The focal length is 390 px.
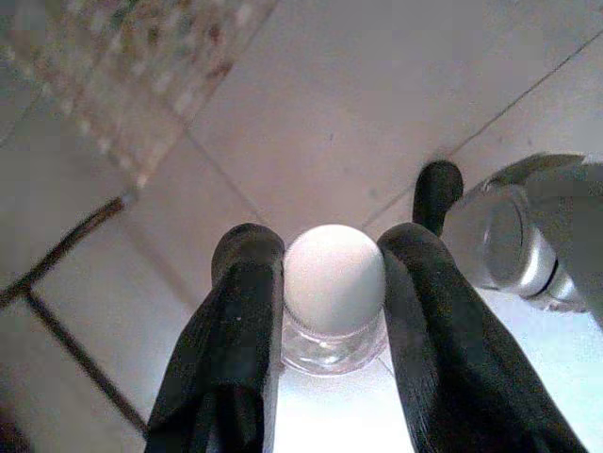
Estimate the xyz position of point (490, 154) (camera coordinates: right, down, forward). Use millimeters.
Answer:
(274, -107, 567)

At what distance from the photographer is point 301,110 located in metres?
0.616

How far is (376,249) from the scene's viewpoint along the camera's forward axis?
3.73 inches

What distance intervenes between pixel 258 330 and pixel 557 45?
64.1 centimetres

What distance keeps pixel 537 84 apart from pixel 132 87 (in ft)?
2.134

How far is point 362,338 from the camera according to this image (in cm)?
9.7

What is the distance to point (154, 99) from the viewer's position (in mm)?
668

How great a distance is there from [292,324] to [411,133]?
544 mm

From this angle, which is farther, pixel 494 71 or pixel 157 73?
pixel 157 73

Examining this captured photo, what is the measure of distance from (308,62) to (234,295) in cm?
59.5

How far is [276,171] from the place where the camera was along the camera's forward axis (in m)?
0.646

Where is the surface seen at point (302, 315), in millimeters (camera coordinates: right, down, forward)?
(-1, 21, 90)

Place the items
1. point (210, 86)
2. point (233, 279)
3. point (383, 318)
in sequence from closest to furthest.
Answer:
point (233, 279) < point (383, 318) < point (210, 86)

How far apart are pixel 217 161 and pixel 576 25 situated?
566 mm

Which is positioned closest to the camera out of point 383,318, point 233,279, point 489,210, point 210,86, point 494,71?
point 233,279

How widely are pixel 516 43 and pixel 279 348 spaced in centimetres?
61.8

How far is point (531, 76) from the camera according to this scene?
538 mm

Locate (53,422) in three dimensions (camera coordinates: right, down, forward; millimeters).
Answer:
(-580, 449, 868)

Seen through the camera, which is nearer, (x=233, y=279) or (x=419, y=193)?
(x=233, y=279)

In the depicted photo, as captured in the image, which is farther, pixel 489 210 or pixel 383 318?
pixel 489 210

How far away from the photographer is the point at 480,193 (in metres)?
0.294

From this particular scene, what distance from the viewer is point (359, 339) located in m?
0.097

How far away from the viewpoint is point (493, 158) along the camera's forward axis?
0.567 metres
